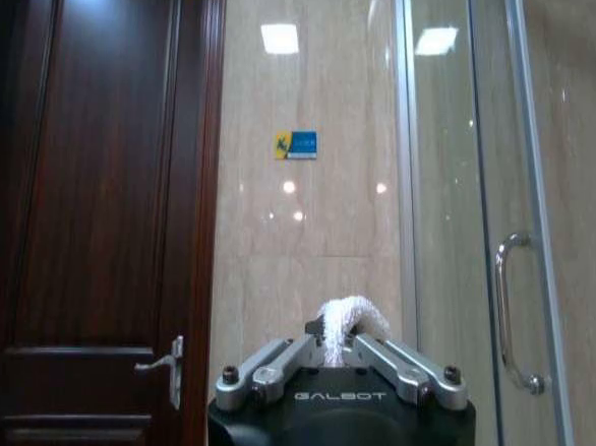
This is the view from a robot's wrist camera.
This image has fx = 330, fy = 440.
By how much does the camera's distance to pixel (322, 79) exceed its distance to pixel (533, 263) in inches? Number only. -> 20.8
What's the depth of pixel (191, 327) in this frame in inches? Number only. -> 33.8
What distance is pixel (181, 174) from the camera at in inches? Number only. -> 40.9
